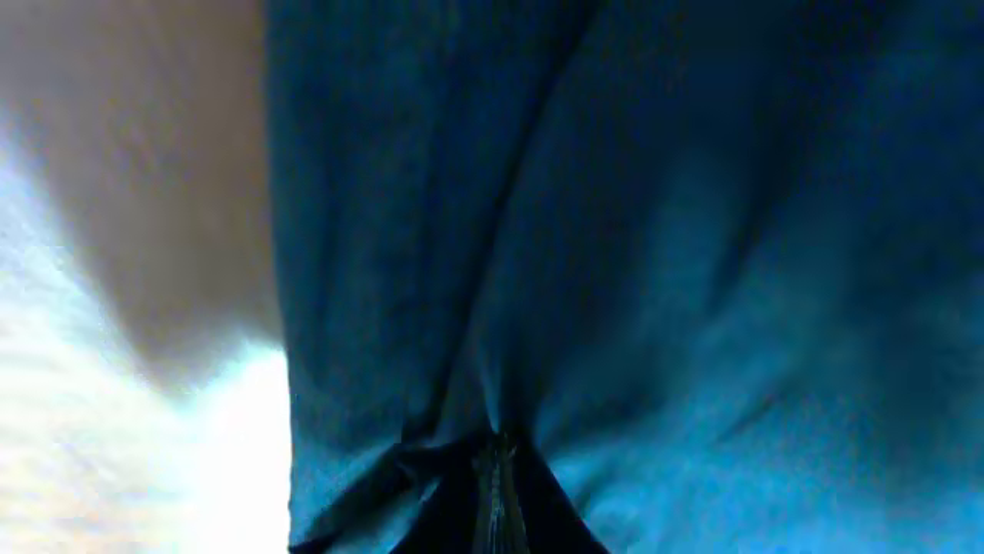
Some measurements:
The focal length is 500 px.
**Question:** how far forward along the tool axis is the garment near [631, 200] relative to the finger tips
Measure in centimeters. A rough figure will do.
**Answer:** 2 cm

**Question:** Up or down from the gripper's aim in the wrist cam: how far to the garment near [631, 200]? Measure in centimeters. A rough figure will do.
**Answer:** up: 4 cm

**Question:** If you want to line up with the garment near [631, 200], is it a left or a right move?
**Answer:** right

